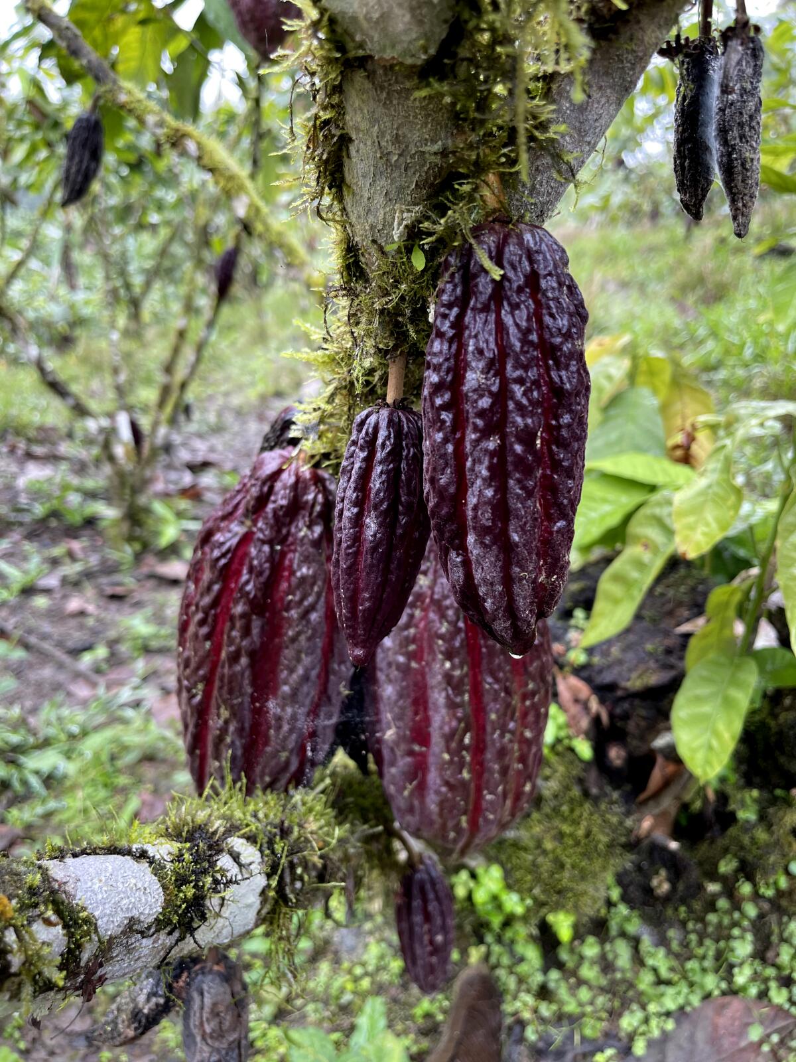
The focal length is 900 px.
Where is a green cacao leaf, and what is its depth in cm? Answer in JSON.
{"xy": [633, 569], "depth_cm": 64.4}
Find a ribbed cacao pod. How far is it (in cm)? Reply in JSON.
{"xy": [505, 426], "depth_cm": 35.6}
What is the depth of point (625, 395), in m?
0.783
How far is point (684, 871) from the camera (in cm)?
71.3
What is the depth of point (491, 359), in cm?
35.5
